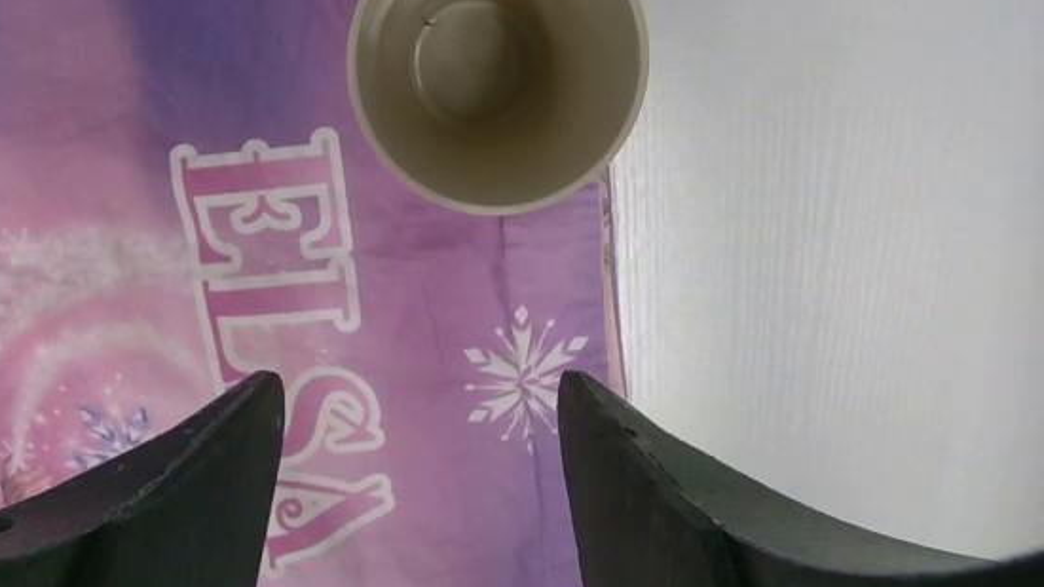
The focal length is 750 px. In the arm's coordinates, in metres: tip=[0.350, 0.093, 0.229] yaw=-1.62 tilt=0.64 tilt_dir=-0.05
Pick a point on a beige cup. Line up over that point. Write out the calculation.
Beige cup: at (498, 44)
Where the gripper would land: (422, 223)
Offset right in the image ≈ 0.033 m
Offset up in the image ≈ 0.082 m
Image right, in the arm's axes = (cos(yaw), sin(yaw)) = (cos(-1.62), sin(-1.62)) = (-0.049, -0.999)
Image up, in the arm's axes = (-sin(yaw), cos(yaw)) = (0.999, -0.049)
Move = offset right · image right + offset up · image up = 0.033 · (-0.049, -0.999) + 0.082 · (0.999, -0.049) = (0.080, -0.037) m
Target = tip + move = (0.350, 0.093) + (0.080, -0.037) = (0.430, 0.056) m
Distance to move = √(0.080² + (-0.037)²) = 0.088 m
Lined up before moving (within 0.02 m)? 0.088 ≥ 0.02, so no
